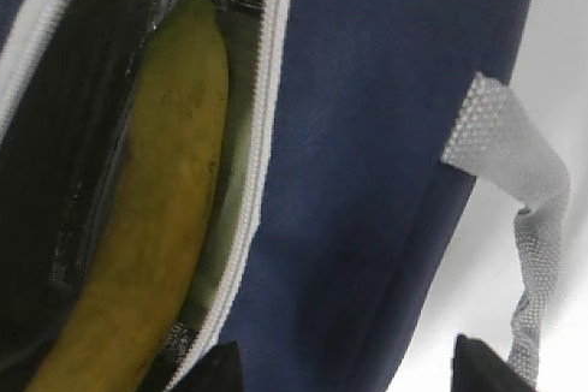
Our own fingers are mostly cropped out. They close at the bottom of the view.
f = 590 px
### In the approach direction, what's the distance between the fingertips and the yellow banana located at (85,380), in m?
Approx. 0.088 m.

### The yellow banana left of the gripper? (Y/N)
Y

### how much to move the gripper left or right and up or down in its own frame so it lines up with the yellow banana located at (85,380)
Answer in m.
0.096 m to the left / 0.061 m down.

